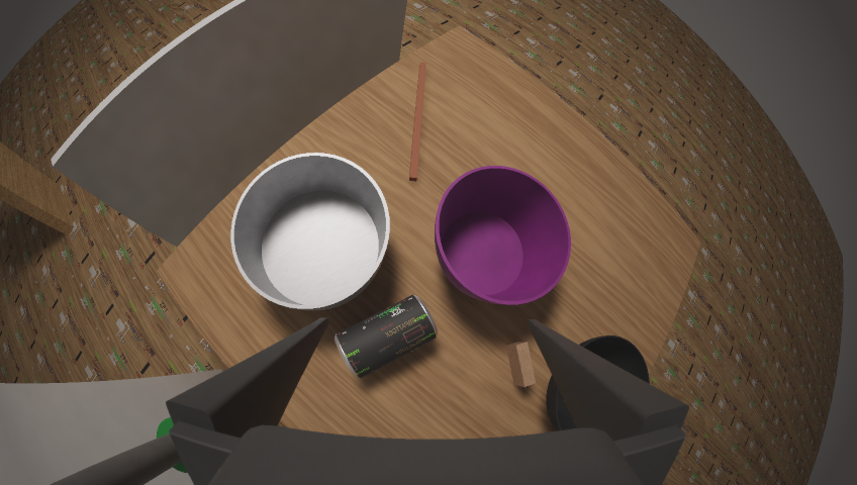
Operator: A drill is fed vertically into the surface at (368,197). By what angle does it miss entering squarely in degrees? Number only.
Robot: 85
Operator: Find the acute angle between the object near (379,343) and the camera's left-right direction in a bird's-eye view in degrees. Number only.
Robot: 29
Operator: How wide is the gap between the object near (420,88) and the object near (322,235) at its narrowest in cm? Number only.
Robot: 8
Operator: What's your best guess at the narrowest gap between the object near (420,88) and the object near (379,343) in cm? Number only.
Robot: 19
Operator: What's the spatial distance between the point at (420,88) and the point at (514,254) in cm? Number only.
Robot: 34
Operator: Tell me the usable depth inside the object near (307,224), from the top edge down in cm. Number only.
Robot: 9
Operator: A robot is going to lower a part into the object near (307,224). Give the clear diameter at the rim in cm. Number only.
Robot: 19
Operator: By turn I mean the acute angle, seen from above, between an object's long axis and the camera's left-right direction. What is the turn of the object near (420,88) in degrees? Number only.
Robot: 87
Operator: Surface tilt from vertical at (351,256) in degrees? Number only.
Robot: 90
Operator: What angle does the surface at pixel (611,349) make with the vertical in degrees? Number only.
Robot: 23
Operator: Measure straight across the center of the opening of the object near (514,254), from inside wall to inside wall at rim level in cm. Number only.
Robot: 18
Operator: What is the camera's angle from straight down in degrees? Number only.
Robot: 19
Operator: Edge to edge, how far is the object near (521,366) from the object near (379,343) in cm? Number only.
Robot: 11
